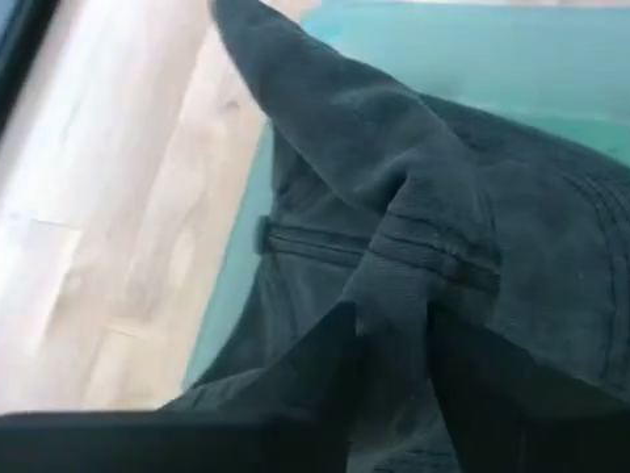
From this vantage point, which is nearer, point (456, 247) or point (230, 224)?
point (456, 247)

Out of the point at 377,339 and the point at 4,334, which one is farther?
the point at 4,334

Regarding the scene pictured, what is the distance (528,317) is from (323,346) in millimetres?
77

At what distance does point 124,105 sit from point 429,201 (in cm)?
29.2

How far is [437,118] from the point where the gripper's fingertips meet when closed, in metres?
0.060

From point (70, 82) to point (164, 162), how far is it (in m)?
0.125

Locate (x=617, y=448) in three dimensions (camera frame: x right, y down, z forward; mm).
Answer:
(29, 20, 38)

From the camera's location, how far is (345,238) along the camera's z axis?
5.33 inches

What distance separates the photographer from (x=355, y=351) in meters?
0.088

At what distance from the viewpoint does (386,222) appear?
101 mm

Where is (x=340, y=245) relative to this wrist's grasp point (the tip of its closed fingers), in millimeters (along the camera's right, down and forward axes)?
(-10, -17, 28)

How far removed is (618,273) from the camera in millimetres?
127

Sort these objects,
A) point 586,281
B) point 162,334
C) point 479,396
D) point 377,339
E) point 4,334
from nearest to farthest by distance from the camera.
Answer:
1. point 479,396
2. point 377,339
3. point 586,281
4. point 162,334
5. point 4,334

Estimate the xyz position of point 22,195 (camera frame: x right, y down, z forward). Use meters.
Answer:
(-0.217, -0.031, 0.331)

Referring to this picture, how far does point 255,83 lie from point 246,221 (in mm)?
132

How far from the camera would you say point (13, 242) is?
1.051ft

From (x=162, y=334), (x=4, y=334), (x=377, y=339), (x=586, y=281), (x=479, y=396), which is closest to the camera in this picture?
(x=479, y=396)

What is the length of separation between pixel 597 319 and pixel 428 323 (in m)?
0.068

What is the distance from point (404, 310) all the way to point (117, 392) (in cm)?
23.0

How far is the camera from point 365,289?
99 millimetres

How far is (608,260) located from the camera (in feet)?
0.418

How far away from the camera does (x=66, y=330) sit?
0.286m

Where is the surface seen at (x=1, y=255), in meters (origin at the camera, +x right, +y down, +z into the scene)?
(-0.225, 0.014, 0.321)

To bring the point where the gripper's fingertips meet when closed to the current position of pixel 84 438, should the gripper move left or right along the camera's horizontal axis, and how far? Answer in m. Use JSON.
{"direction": "left", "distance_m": 0.038}

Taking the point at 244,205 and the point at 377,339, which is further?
the point at 244,205

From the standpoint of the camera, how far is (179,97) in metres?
0.309

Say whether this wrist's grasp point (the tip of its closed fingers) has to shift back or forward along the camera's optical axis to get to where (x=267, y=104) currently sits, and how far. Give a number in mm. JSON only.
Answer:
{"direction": "forward", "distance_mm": 31}
